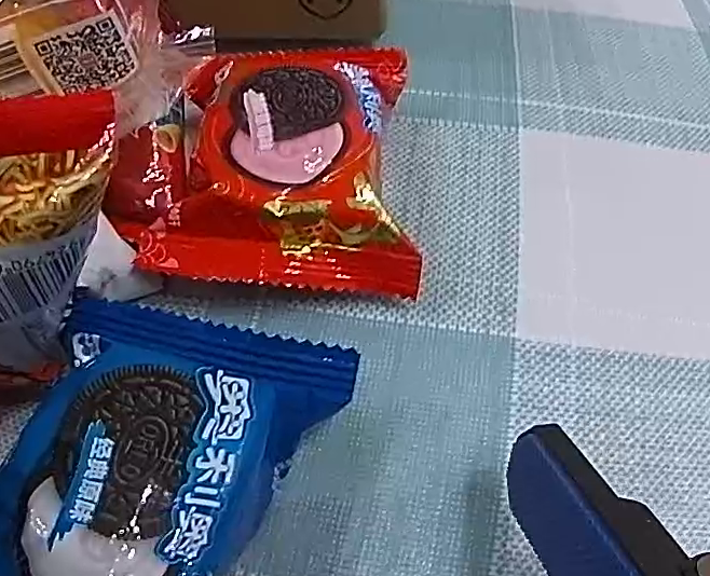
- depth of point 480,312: 0.150 m.
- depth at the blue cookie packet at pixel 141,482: 0.103 m.
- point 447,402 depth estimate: 0.137 m.
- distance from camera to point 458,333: 0.147 m.
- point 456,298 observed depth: 0.152 m.
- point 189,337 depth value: 0.123 m.
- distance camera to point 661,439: 0.129 m.
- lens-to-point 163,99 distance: 0.138 m.
